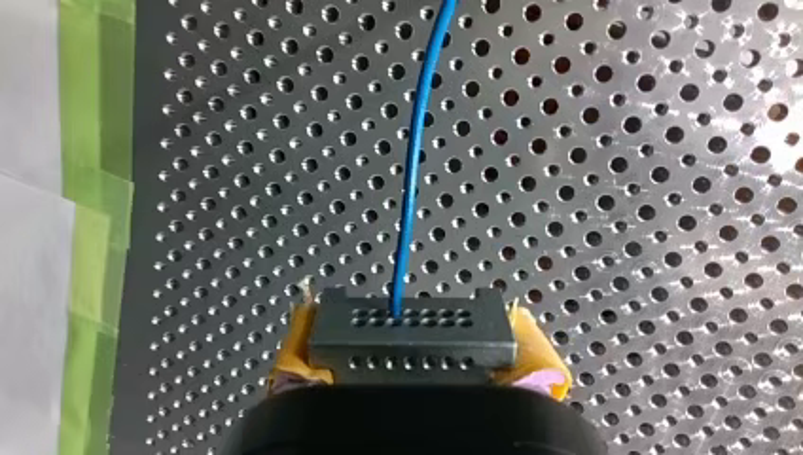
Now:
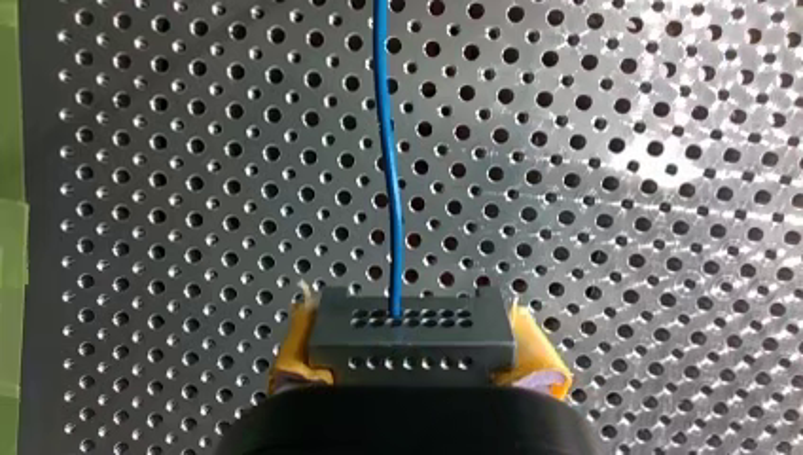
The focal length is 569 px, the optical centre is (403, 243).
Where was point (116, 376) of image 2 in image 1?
[193, 339]
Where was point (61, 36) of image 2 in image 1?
[169, 38]
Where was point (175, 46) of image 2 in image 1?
[267, 61]
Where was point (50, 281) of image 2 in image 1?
[146, 251]
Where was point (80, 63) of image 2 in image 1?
[183, 65]
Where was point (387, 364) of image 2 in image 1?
moved
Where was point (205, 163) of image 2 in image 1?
[283, 173]
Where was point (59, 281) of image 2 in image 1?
[154, 253]
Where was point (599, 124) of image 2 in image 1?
[678, 193]
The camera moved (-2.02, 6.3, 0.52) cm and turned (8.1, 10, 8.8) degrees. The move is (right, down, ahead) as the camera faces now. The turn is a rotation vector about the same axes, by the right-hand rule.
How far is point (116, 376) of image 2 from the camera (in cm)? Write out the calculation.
Match in image 1: (193, 339)
Lens distortion: small
Corrected for the turn = (193, 339) rotated by (-8.1, -10, -8.8) degrees = (86, 480)
Parallax in y = 480 − 376 = 104 px
Pixels from centre = 480 − 243 = 237 px
Depth = (focal length × move down − pixels from centre × move ahead) / parallax = (569 × 6.3 − 237 × 0.52) / 104 = (3584.7 − 123.24) / 104 = 3461.46 / 104 = 33.3 cm
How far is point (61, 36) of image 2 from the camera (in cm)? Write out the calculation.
Match in image 1: (169, 38)
Lens distortion: small
Corrected for the turn = (169, 38) rotated by (-8.1, -10, -8.8) degrees = (29, 157)
Parallax in y = 157 − 36 = 121 px
Pixels from centre = 157 − 243 = -86 px
Depth = (focal length × move down − pixels from centre × move ahead) / parallax = (569 × 6.3 − (-86) × 0.52) / 121 = (3584.7 − (-44.72)) / 121 = 3629.42 / 121 = 30.0 cm
